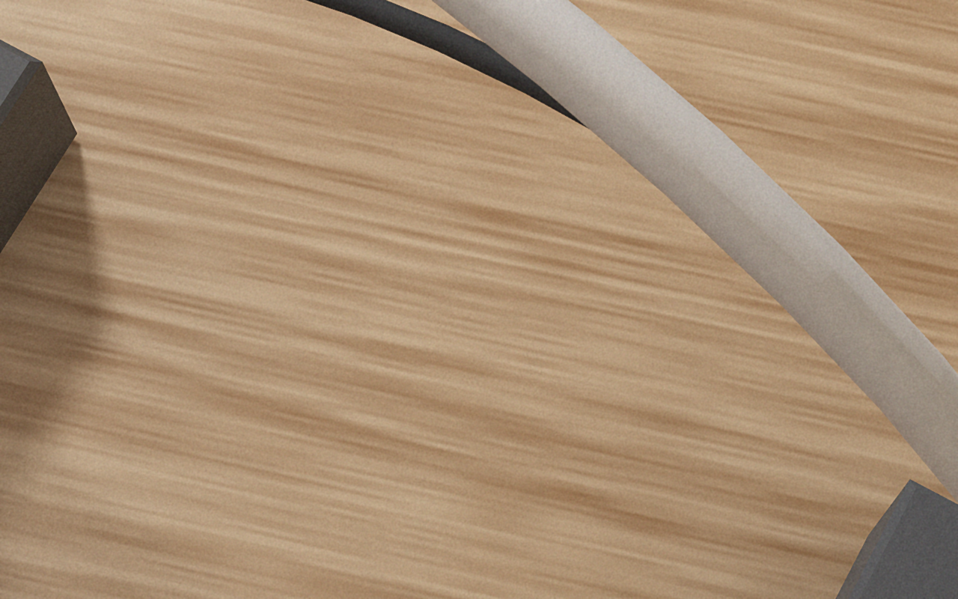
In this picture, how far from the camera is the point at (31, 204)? 61.4 cm
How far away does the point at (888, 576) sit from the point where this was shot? 51.7 cm
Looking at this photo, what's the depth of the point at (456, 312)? 60.6 cm
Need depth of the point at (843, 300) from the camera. 33.3 cm
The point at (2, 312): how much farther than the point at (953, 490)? 25.5 cm
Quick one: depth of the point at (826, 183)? 61.5 cm
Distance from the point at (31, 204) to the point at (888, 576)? 24.3 cm
